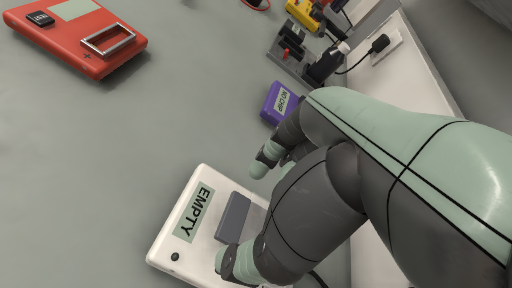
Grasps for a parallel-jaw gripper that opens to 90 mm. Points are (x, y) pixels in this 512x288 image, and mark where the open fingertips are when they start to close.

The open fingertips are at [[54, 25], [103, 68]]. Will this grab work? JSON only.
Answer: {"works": false, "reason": "slips"}

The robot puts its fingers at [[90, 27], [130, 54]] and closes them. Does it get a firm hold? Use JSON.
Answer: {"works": true}

